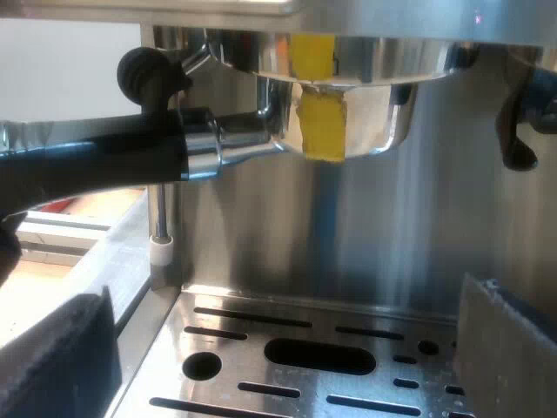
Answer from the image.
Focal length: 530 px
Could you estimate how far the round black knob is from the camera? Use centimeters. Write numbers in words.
Twenty-four centimetres.
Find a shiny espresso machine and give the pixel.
<348, 226>
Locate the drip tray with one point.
<252, 304>
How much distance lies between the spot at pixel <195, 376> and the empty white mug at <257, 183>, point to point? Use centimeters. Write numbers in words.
Empty white mug not found.
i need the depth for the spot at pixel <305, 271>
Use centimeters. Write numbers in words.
Thirty centimetres.
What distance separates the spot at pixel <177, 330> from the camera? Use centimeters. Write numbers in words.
Twenty-eight centimetres.
